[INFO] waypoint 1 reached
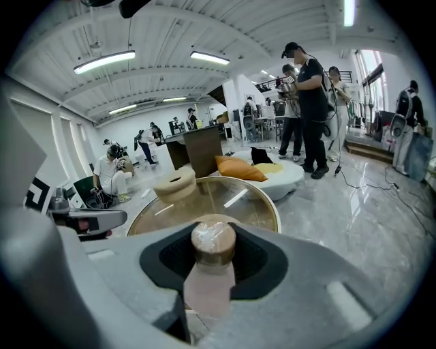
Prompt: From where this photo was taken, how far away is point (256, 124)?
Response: Roughly 3.37m from the viewpoint.

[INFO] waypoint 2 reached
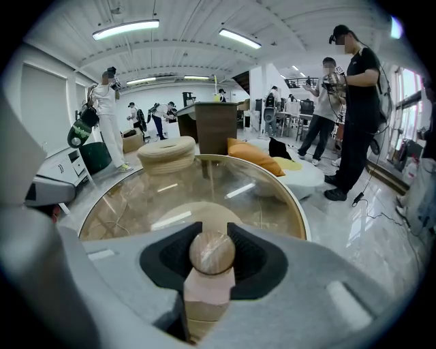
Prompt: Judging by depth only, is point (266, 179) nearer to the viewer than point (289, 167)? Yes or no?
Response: Yes.

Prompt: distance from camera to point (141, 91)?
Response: Depth: 3.45m.

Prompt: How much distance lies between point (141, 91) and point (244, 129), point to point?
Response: Looks like 5.10m.

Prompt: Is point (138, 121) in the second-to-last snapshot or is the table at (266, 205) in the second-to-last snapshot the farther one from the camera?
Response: Point (138, 121) in the second-to-last snapshot is more distant.

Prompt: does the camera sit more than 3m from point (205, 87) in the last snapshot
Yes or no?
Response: Yes.

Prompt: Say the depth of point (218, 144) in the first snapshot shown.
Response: Looks like 1.23m.

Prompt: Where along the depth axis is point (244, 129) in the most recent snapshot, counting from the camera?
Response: Point (244, 129) in the most recent snapshot sits about 3.91m away.

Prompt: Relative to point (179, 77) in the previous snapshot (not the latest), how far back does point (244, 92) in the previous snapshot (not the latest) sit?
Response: 0.67m farther.

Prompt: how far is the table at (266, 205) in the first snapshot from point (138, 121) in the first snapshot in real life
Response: That's roughly 6.05m.

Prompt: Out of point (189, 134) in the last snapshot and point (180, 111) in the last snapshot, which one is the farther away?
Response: Point (189, 134) in the last snapshot, I'd say.

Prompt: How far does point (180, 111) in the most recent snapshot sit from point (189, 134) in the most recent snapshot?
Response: Somewhere around 0.45m.

